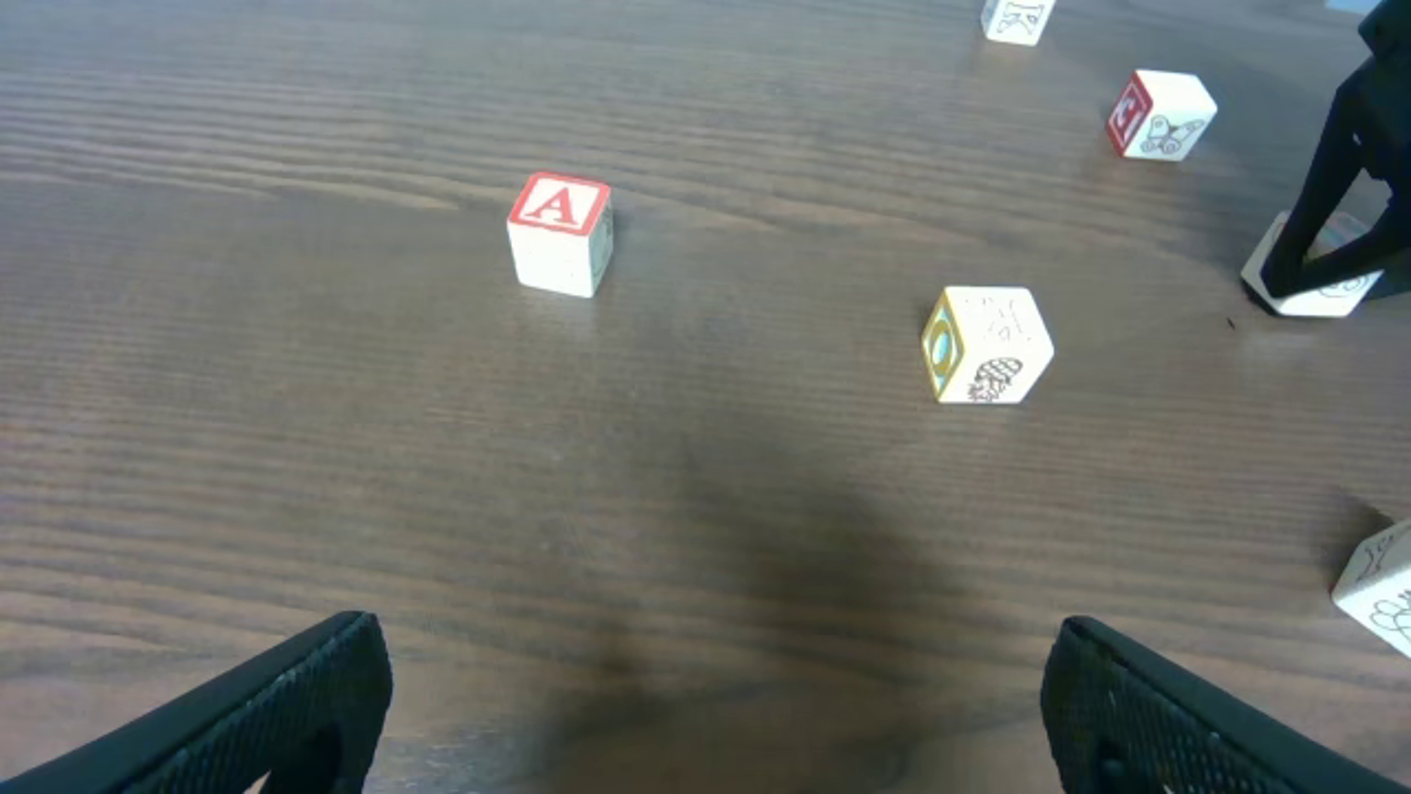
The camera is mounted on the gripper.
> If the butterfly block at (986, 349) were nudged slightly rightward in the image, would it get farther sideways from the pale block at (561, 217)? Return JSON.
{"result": "yes"}
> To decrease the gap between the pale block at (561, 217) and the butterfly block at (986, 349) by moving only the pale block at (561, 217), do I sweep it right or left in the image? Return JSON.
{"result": "right"}
